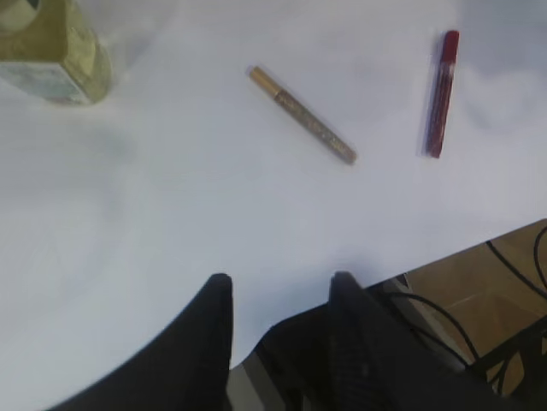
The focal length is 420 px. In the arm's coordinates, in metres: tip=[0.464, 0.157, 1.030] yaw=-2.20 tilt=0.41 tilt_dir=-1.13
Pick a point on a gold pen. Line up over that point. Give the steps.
Gold pen: pixel (284, 98)
Where the gripper would land: (218, 222)
Error right in the picture ≈ 0.058 m
Error up in the picture ≈ 0.113 m
Picture right, in the arm's axes = (cos(yaw), sin(yaw)) = (cos(-2.20), sin(-2.20)) = (-0.589, -0.808)
Picture up, in the arm's axes = (-sin(yaw), cos(yaw)) = (0.808, -0.589)
Move = error right × picture right + error up × picture up = 0.058 × (-0.589, -0.808) + 0.113 × (0.808, -0.589) = (0.057, -0.113) m
Goal = tip + move = (0.464, 0.157) + (0.057, -0.113) = (0.521, 0.044) m
Length of the move = √(0.057² + (-0.113)²) = 0.127 m
Lined up before the move (within 0.02 m)? 0.127 ≥ 0.02, so no
